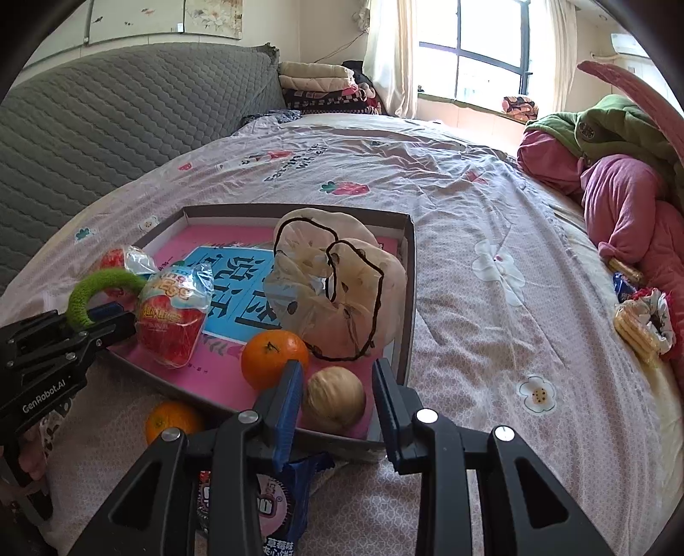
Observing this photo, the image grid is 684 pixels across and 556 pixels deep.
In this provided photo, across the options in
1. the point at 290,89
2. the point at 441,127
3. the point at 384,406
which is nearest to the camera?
the point at 384,406

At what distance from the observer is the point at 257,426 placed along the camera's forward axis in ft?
0.233

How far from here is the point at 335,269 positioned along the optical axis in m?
0.174

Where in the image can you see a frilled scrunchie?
(646, 321)

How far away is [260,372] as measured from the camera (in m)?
0.127

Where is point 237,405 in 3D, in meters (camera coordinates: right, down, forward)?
(-0.060, 0.062, 0.137)

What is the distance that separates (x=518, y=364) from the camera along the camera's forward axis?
0.530ft

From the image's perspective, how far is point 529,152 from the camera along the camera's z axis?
553mm

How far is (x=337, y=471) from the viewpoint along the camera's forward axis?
0.116 metres

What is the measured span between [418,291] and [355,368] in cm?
10.2

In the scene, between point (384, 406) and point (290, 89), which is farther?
point (290, 89)

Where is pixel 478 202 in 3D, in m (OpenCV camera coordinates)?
(0.224, -0.156, 0.360)

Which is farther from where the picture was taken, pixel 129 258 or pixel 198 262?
pixel 198 262

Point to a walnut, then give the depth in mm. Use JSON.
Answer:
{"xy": [334, 398], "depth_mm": 104}

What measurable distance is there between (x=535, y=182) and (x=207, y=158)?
909 mm

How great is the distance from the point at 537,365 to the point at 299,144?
0.693 meters

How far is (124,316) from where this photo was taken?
0.454 ft

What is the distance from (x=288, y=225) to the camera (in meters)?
0.176

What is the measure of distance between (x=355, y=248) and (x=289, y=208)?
0.508ft
